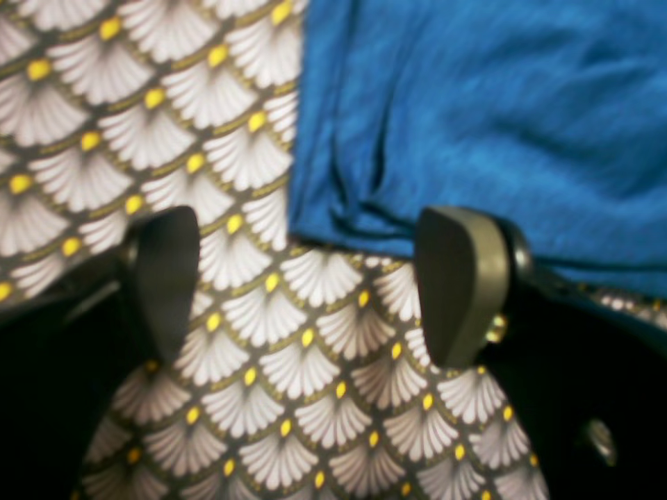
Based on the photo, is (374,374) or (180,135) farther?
(374,374)

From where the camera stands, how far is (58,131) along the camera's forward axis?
0.436ft

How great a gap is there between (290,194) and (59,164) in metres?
0.087

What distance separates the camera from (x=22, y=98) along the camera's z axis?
0.425 ft

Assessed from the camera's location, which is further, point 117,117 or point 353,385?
point 353,385

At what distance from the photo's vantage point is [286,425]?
15.8cm

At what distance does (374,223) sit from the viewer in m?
0.153

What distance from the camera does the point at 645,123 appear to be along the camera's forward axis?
0.167 m

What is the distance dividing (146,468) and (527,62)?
226 millimetres

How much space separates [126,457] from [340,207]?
0.438ft

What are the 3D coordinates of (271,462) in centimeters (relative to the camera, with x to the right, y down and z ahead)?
(-2.7, 9.1, 15.8)

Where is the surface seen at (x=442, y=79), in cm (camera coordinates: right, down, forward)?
(4.3, -6.7, 15.2)

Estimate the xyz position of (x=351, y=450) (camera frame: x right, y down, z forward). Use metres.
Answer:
(0.007, 0.087, 0.164)

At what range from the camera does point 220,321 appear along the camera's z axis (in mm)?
149

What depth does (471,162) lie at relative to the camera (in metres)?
0.157

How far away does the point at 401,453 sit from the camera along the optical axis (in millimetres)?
167

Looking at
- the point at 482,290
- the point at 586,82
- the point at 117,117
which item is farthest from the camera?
the point at 586,82

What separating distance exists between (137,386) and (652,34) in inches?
10.05

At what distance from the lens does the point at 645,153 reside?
0.555 ft

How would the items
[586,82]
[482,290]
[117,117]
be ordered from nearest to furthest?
[482,290] → [117,117] → [586,82]

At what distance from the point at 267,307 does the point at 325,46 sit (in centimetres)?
10.4

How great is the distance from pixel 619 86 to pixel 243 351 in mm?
190

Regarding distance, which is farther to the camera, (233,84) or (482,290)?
(233,84)
